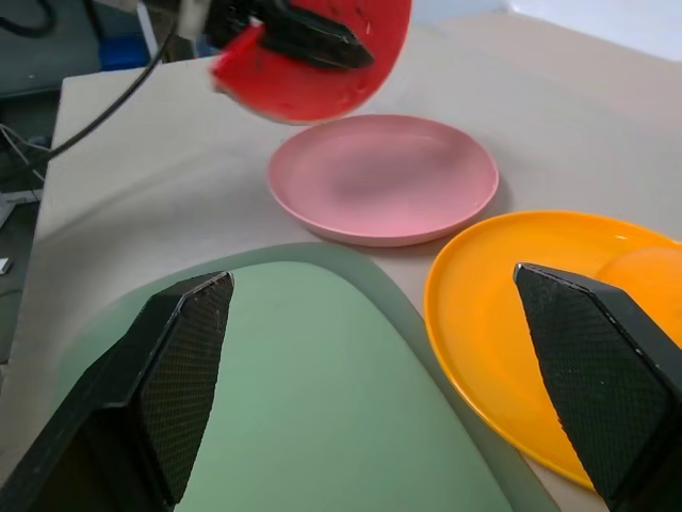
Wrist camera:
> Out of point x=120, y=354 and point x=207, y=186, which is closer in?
point x=120, y=354
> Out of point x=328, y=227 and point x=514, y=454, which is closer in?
point x=514, y=454
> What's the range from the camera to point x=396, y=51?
294 millimetres
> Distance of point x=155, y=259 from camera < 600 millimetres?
yes
